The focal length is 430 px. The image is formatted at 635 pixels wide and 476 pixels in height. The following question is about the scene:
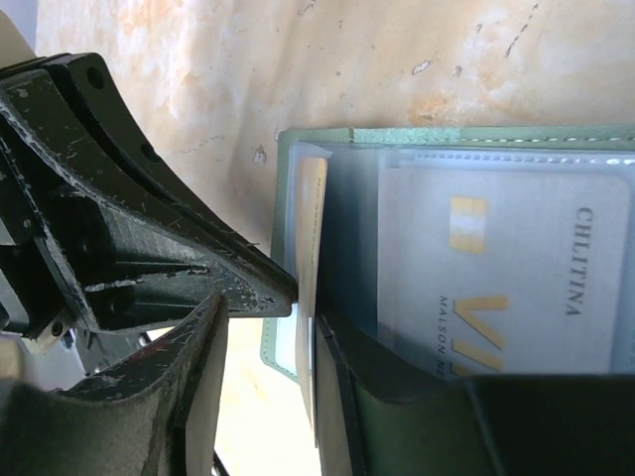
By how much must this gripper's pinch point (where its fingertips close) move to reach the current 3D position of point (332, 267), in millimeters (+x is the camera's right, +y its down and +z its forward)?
(22, -11, 11)

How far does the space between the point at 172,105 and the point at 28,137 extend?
14.3cm

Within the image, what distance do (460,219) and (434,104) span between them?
3.8 cm

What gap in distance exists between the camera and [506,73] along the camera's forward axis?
0.387ft

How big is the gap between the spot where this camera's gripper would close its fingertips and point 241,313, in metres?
0.02

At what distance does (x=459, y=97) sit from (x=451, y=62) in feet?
0.04

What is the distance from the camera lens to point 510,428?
0.108ft

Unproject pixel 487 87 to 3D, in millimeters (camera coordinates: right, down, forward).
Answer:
(46, -41, 122)

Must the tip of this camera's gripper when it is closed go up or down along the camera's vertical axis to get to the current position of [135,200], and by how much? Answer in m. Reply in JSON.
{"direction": "up", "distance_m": 0.034}

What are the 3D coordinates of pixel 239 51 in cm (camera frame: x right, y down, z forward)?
(-3.8, -9.0, 20.3)

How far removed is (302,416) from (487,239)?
0.376 ft

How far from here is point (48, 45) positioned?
1.558 feet

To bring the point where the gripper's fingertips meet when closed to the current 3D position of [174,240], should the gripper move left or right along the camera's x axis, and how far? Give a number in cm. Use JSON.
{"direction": "left", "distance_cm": 3.3}

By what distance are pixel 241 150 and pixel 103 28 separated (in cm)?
23.3

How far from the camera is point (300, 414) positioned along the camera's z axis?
0.18 m

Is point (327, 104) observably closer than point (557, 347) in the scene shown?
No

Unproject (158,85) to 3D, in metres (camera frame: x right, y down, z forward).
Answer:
(-0.103, -0.098, 0.268)

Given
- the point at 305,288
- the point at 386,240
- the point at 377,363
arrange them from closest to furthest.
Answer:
the point at 377,363
the point at 386,240
the point at 305,288

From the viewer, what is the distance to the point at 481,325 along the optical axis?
4.57 inches

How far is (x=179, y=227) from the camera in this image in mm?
147

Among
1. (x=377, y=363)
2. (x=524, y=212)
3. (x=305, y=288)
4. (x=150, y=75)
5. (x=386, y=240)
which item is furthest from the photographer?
(x=150, y=75)

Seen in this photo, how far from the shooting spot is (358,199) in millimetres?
149

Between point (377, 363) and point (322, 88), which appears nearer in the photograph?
point (377, 363)

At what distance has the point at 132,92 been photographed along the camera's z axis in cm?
29.9

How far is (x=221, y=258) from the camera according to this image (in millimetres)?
150

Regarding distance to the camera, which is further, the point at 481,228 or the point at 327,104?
the point at 327,104

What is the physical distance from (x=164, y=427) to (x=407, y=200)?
0.09 meters
